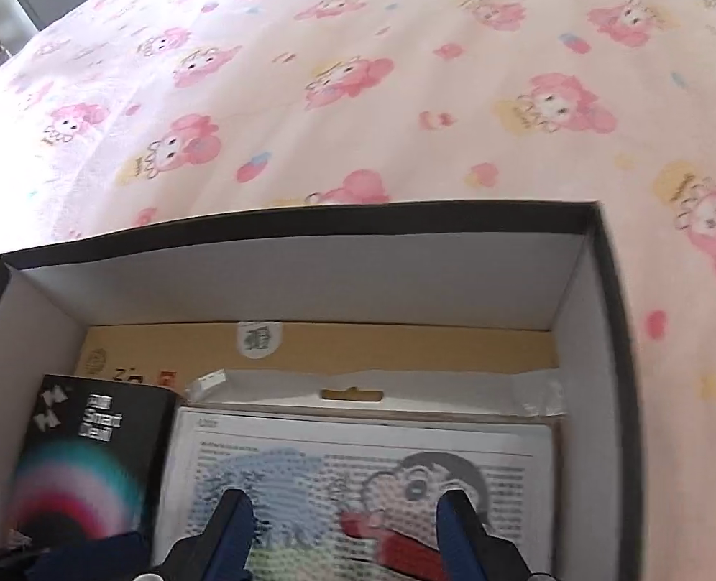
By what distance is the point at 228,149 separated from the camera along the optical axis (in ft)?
1.132

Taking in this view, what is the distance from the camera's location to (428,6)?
430mm

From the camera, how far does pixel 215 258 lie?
0.600 ft

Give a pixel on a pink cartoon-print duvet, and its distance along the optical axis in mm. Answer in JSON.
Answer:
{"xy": [422, 72], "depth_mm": 348}

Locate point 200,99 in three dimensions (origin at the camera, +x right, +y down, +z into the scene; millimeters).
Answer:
(-152, -200, 398)

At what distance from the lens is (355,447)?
172 mm

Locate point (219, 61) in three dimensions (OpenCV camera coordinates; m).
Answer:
(-0.150, -0.268, 0.439)

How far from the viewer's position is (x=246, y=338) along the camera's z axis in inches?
8.95

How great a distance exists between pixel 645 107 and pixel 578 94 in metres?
0.055

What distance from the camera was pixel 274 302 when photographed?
0.213 metres

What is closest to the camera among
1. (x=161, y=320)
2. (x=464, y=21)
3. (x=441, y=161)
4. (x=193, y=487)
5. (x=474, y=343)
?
(x=193, y=487)

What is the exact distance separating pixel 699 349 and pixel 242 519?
0.233 metres

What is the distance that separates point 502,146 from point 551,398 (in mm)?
185

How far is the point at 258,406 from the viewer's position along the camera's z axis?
19.3 cm

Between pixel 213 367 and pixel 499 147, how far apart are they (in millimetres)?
231

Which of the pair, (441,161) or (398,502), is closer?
(398,502)

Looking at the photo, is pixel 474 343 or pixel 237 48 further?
pixel 237 48

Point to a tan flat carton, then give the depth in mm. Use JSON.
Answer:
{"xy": [385, 342], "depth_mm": 213}

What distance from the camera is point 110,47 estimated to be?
1.819 ft
